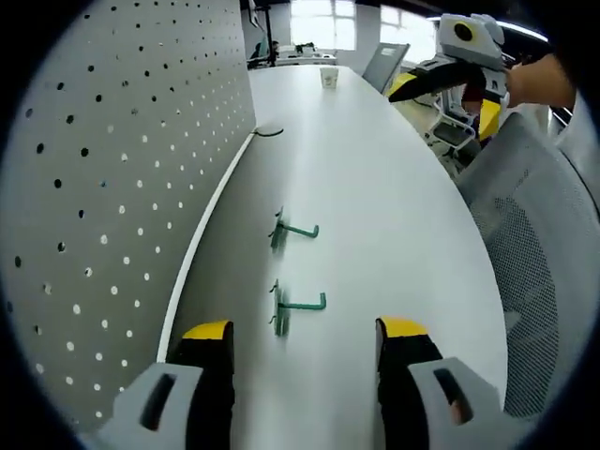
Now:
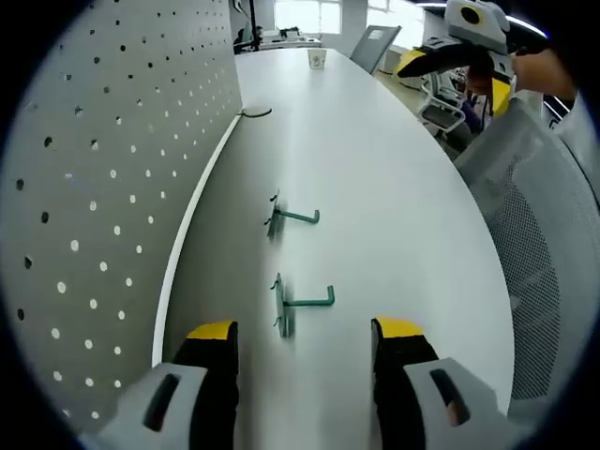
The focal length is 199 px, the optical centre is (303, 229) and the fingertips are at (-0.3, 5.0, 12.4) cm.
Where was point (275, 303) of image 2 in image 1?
[273, 305]
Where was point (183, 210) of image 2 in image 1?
[197, 220]
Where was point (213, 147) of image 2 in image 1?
[227, 164]
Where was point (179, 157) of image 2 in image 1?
[196, 172]
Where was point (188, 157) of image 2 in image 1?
[204, 173]
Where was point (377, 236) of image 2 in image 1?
[372, 250]
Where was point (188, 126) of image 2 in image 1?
[205, 144]
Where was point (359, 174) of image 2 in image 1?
[360, 193]
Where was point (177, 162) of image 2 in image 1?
[194, 176]
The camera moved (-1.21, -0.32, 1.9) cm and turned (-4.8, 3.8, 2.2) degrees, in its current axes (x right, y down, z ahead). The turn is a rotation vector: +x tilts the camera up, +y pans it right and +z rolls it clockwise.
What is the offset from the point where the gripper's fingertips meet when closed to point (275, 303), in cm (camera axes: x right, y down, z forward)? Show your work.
Same point in image 1: (273, 305)
Lens distortion: too large to triangulate
Depth ≈ 13.9 cm
Right of the camera ≈ -2.0 cm
Down from the camera ≈ 5.5 cm
Offset = (right, down, depth) − fingertips = (-2.0, 5.5, 13.9) − (-0.3, 5.0, 12.4) = (-1.7, 0.5, 1.5) cm
Would the fingertips close on that exact spot? maybe
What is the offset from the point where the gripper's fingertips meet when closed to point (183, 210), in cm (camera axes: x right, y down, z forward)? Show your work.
Same point in image 1: (197, 220)
Lens distortion: too large to triangulate
Depth ≈ 16.9 cm
Right of the camera ≈ -11.8 cm
Down from the camera ≈ -1.9 cm
Offset = (right, down, depth) − fingertips = (-11.8, -1.9, 16.9) − (-0.3, 5.0, 12.4) = (-11.5, -6.9, 4.5) cm
Would the fingertips close on that exact spot? no
